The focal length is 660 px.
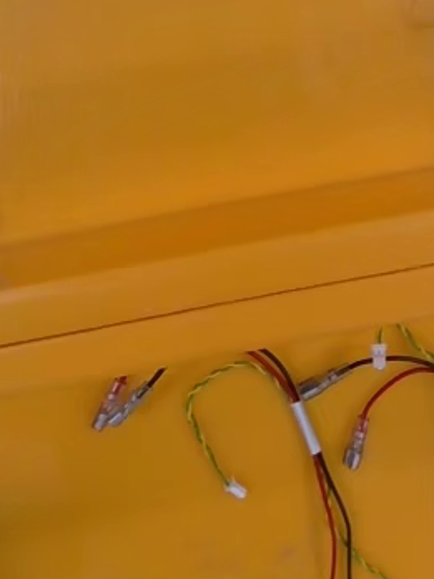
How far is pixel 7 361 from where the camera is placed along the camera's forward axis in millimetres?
188

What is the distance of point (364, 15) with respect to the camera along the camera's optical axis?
0.23 metres

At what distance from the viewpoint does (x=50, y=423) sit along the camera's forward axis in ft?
0.85

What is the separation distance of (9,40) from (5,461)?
154 millimetres

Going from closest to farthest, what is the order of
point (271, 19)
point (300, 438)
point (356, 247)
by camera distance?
point (356, 247) < point (271, 19) < point (300, 438)

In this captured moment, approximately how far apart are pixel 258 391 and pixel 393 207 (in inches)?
3.84

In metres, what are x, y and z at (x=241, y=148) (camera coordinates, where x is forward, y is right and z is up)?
(0.238, 0.009, 0.048)

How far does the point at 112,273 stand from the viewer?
184 mm

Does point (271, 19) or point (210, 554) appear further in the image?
point (210, 554)

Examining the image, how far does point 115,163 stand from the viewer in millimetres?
239

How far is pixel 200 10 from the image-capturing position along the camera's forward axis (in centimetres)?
22.8

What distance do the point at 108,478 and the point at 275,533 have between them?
0.245 feet

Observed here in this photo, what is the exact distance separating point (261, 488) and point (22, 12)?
0.19 meters

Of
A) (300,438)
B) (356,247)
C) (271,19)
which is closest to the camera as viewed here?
(356,247)

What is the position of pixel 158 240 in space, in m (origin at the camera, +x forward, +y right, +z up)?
(0.212, -0.018, 0.015)

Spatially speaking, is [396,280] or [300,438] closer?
[396,280]

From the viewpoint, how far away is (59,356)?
0.19 meters

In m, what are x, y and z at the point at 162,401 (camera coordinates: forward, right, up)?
(0.259, -0.021, -0.045)

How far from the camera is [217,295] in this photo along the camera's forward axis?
184mm

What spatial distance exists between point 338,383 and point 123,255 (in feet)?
0.35

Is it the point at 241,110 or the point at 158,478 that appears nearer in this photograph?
the point at 241,110

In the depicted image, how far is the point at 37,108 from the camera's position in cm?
23.5

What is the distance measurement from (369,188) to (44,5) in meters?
0.12
